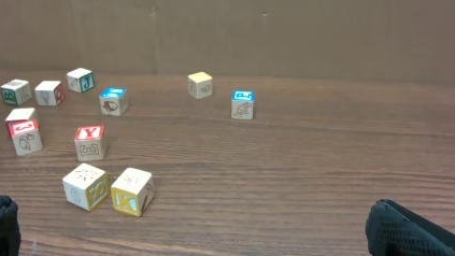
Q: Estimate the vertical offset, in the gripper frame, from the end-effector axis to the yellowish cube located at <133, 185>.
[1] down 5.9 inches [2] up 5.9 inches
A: [1] down 5.9 inches
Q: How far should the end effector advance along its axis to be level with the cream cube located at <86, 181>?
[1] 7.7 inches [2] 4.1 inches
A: [1] 7.7 inches
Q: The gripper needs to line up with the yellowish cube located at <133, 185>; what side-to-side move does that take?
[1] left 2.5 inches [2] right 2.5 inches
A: [1] left 2.5 inches
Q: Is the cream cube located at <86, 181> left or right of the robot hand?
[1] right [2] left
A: [2] left
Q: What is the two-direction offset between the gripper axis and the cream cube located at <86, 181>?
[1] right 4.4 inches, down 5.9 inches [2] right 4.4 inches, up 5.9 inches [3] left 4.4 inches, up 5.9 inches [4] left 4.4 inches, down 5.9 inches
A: [4] left 4.4 inches, down 5.9 inches
